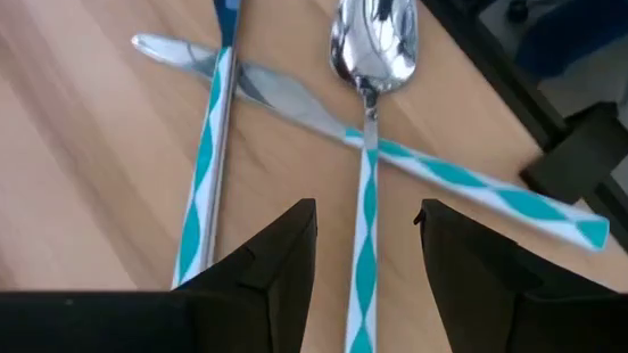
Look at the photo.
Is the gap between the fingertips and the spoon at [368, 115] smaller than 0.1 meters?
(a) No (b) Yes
(b) Yes
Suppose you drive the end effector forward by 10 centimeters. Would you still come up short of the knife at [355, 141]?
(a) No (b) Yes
(a) No
